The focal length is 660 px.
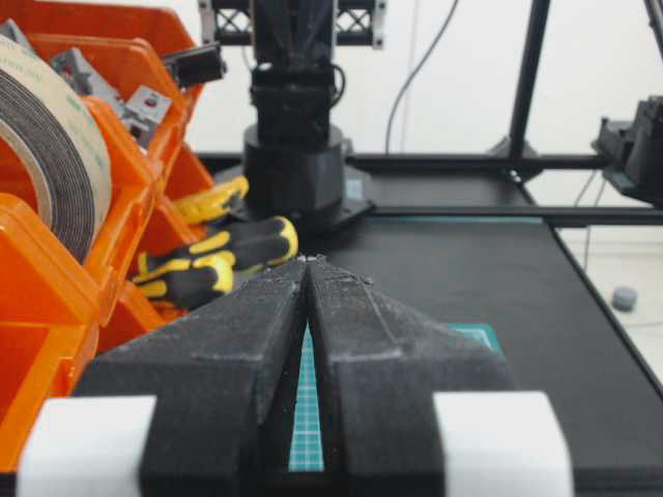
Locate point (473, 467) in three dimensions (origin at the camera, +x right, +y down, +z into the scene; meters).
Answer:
(0.020, 0.029, 0.086)

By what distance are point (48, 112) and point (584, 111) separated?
1.89 metres

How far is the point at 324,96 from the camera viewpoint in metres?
0.72

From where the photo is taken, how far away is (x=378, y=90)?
5.873ft

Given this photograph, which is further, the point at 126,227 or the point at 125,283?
the point at 125,283

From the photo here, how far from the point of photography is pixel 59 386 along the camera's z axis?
0.20 meters

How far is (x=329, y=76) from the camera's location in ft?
2.33

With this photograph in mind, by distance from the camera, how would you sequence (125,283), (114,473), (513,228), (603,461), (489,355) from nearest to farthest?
(114,473)
(489,355)
(125,283)
(603,461)
(513,228)

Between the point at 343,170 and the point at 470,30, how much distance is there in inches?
43.75

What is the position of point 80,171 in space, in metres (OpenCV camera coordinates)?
(-0.085, -0.026, 0.234)

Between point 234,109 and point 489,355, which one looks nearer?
point 489,355

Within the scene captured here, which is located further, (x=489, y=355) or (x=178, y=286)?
(x=178, y=286)

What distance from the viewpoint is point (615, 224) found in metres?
0.80

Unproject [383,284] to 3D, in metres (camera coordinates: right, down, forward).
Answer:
(0.067, 0.041, 0.689)

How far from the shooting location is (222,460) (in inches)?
3.00

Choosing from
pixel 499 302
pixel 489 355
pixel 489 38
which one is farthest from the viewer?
pixel 489 38

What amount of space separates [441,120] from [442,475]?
1.84m

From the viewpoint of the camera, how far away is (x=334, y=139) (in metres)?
0.77

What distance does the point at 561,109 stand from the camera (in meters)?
1.87

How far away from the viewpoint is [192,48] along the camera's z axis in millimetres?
455

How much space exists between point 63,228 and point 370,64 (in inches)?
63.01

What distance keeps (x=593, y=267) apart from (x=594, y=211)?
1.31 meters

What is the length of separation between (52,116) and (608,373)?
516 millimetres
